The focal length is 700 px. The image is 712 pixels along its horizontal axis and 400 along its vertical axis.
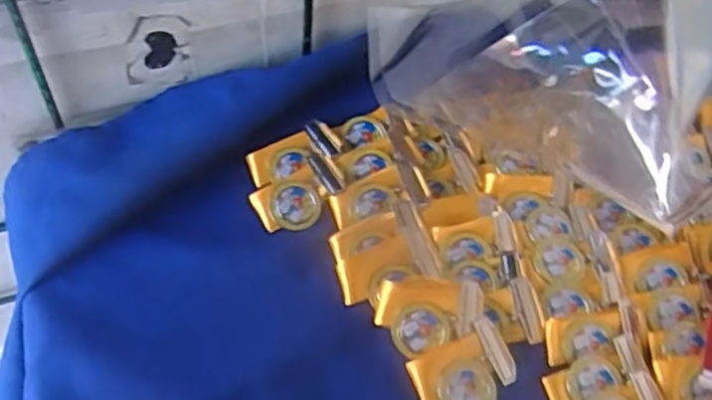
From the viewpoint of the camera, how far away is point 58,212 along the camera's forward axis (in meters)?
0.503

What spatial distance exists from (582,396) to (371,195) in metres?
0.200

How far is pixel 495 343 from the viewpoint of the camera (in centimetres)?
46.8

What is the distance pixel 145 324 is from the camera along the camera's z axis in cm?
46.8

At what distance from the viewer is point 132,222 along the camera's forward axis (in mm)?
507

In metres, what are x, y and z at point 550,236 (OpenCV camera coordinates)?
(0.142, 0.027, 0.514)

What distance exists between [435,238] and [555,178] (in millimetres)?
111

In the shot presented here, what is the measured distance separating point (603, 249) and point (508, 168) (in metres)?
0.096

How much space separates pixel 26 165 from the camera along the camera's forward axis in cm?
53.1

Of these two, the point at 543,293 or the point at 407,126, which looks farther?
the point at 407,126

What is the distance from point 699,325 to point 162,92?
444 millimetres

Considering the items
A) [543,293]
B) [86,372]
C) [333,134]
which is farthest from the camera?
[333,134]

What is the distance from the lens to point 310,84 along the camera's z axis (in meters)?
0.570

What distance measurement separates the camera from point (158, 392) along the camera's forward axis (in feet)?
1.443

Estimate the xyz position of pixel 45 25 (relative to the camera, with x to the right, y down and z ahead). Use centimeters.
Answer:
(-22.7, -12.7, 51.2)

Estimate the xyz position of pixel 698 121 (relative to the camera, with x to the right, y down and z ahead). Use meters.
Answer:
(0.284, -0.065, 0.582)

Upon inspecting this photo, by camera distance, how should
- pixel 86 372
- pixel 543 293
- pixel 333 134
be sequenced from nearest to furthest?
pixel 86 372, pixel 543 293, pixel 333 134

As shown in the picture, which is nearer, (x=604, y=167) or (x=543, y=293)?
(x=543, y=293)

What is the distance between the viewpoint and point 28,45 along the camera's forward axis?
0.517m

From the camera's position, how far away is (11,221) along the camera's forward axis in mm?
510

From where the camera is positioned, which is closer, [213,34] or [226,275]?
[226,275]

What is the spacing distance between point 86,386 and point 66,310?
5.5cm

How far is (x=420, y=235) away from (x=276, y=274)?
10.6 centimetres
